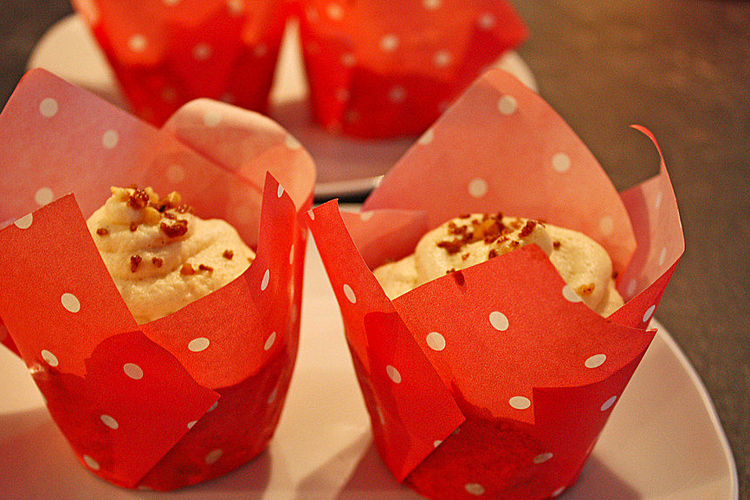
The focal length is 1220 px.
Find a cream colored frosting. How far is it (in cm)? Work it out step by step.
Location: (499, 242)
Endpoints: (378, 268), (610, 262)
Size in pixels = sqrt((610 - 378)^2 + (268 - 262)^2) = 232 px
True size: about 5.5 cm
Distance from the camera = focal length * true size / size in pixels = 1220 * 5.5 / 232 = 28.9 cm
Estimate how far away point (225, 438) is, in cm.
28.3
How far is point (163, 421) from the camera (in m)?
0.270
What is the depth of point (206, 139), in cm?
30.8
